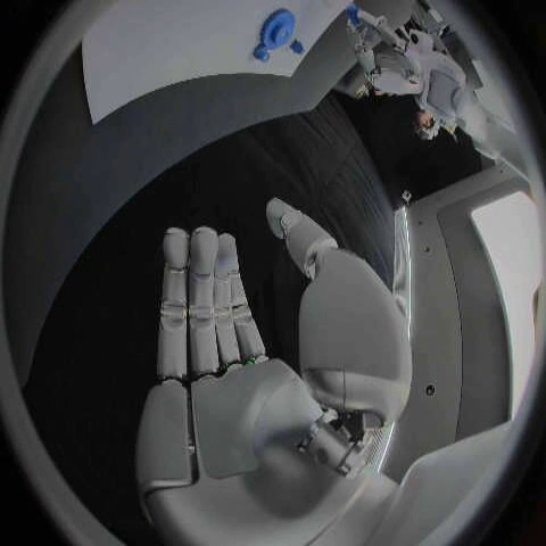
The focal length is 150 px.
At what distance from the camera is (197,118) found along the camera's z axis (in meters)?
0.19

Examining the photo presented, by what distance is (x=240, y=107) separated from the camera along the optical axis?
0.25 meters

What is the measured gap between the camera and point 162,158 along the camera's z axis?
197 mm

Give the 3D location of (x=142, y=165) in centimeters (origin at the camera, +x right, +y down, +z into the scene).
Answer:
(-19.4, -13.1, 16.8)

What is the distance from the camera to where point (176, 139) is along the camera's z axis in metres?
0.19

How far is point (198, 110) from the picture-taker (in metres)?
0.18

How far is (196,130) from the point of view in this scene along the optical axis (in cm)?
21.5

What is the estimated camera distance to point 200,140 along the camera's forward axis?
25.0 cm

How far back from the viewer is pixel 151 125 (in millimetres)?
132

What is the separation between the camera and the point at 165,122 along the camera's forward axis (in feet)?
0.48
